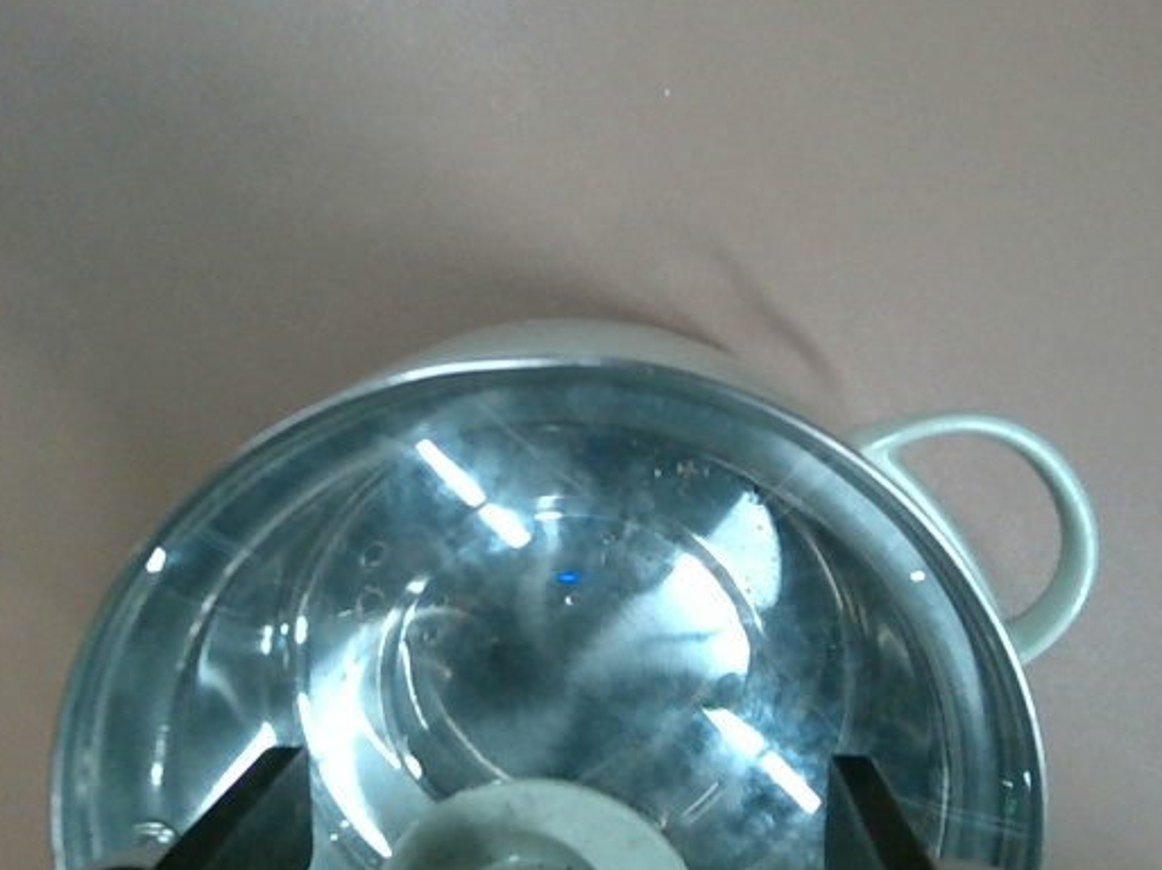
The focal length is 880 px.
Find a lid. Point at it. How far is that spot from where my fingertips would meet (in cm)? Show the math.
Where the fingertips would meet: at (570, 801), depth: about 16.4 cm
Lid: at (614, 578), depth: about 23.8 cm
Forward = object depth - fingertip depth = 23.8 - 16.4 = 7.4 cm
Right of the fingertips: about 0.7 cm
Down from the fingertips: about -3.3 cm
Distance = sqrt(forward^2 + right^2 + down^2) = sqrt(7.4^2 + 0.7^2 + (-3.3)^2) = 8.1 cm
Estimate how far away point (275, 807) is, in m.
0.136
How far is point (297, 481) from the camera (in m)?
0.200
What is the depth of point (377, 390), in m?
0.190
